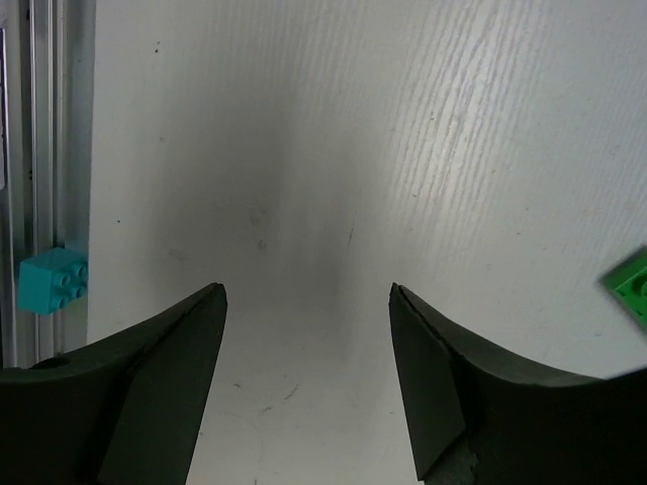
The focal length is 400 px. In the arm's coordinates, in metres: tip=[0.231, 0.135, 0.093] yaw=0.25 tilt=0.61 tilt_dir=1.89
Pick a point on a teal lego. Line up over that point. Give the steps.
Teal lego: pixel (53, 280)
Where the gripper would land: (320, 237)
Error right in the image ≈ -0.164 m
Error up in the image ≈ -0.028 m
Image right, in the arm's axes = (cos(yaw), sin(yaw)) = (cos(0.25), sin(0.25)) = (0.969, 0.247)
Image up, in the arm's axes = (-sin(yaw), cos(yaw)) = (-0.247, 0.969)
Move = error right × image right + error up × image up = -0.164 × (0.969, 0.247) + (-0.028) × (-0.247, 0.969) = (-0.152, -0.068) m
Goal = tip + move = (0.231, 0.135) + (-0.152, -0.068) = (0.079, 0.067) m
Distance to move = √((-0.152)² + (-0.068)²) = 0.167 m
Lined up before moving (within 0.02 m)? 0.167 ≥ 0.02, so no
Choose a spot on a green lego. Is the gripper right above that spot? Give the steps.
Green lego: pixel (625, 282)
Where the gripper would land: (320, 237)
Error right in the image ≈ 0.167 m
Error up in the image ≈ -0.018 m
Image right, in the arm's axes = (cos(yaw), sin(yaw)) = (cos(0.25), sin(0.25)) = (0.969, 0.247)
Image up, in the arm's axes = (-sin(yaw), cos(yaw)) = (-0.247, 0.969)
Move = error right × image right + error up × image up = 0.167 × (0.969, 0.247) + (-0.018) × (-0.247, 0.969) = (0.166, 0.024) m
Goal = tip + move = (0.231, 0.135) + (0.166, 0.024) = (0.397, 0.159) m
Distance to move = √(0.166² + 0.024²) = 0.168 m
Lined up (within 0.02 m)? 0.168 ≥ 0.02, so no
